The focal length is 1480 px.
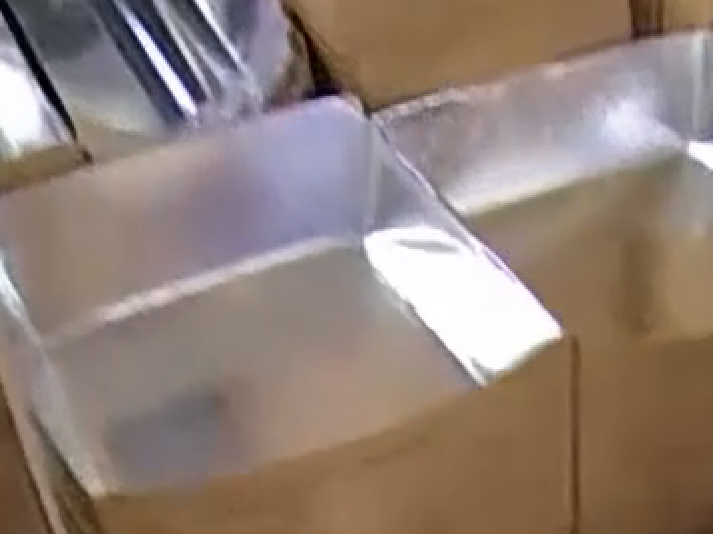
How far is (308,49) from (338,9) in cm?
3.0

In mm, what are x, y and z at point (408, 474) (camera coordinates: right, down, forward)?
(12, 46, 326)

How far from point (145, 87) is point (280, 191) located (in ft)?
0.285

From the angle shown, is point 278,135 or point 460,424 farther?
point 278,135

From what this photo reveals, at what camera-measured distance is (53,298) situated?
41.7 cm

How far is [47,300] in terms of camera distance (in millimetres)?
416

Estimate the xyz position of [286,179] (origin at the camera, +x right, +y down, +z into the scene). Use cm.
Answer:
(-2.0, -2.5, 43.6)

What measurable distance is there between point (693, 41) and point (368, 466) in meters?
0.216

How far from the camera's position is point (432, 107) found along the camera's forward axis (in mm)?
455

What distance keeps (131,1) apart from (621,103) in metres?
0.188

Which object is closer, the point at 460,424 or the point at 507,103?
the point at 460,424

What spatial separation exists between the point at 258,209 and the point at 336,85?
44 mm

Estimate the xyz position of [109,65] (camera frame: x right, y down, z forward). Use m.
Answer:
(-0.082, -0.067, 0.501)

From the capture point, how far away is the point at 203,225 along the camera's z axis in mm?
433

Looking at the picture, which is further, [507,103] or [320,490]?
[507,103]

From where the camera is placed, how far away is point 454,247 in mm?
440

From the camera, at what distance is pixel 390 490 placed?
32.7 centimetres

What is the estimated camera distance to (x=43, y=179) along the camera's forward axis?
0.410m

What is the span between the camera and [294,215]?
17.22 inches

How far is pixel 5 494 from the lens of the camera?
455 mm

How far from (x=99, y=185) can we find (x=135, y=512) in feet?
0.417
